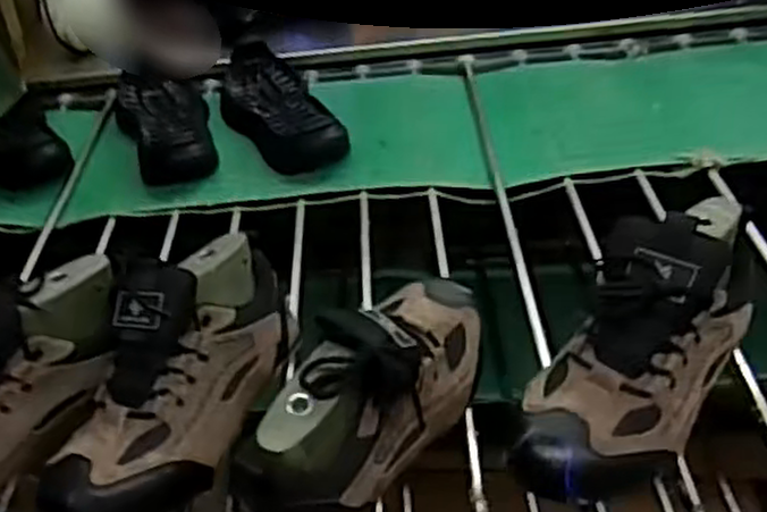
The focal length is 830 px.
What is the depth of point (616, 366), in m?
0.515
